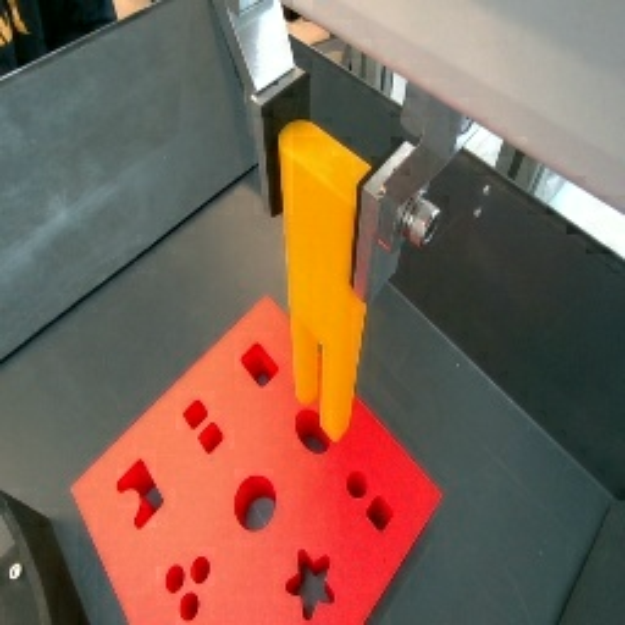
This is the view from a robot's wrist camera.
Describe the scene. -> A metal gripper holds a yellow-orange two-pronged piece above a red board with holes of various shapes, including circles, squares and a star. The board lies on a dark grey surface with dark grey walls around it. Part of a brighter background shows beyond the walls.
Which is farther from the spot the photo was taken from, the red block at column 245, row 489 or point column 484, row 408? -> point column 484, row 408
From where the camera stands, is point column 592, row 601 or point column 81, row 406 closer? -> point column 592, row 601
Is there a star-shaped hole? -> Yes, there is a star-shaped hole in the red board.
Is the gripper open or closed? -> Closed around an object.
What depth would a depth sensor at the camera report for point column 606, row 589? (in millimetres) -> 312 mm
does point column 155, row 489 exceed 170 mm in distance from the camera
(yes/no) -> yes
